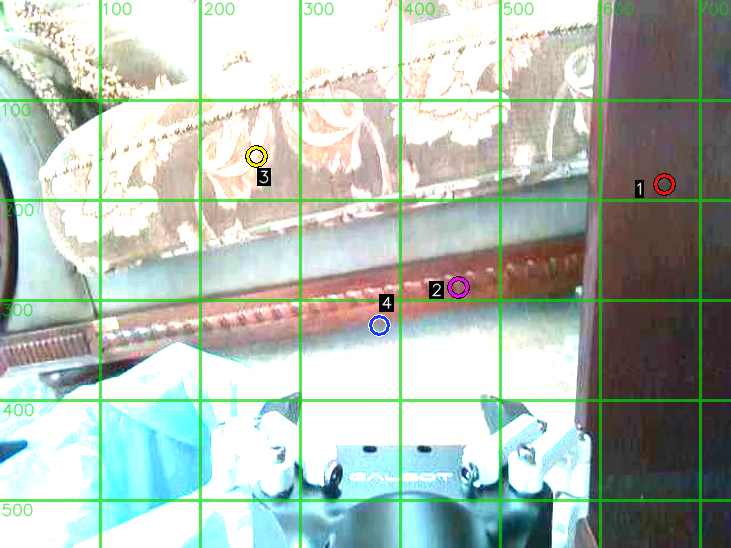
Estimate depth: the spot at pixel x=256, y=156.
About 0.623 meters.

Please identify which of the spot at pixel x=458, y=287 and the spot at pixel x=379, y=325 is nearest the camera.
The spot at pixel x=458, y=287.

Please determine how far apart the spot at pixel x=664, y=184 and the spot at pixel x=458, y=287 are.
About 0.437 meters.

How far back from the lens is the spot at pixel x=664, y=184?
About 0.326 meters.

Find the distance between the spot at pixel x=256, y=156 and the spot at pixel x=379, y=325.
About 0.432 meters.

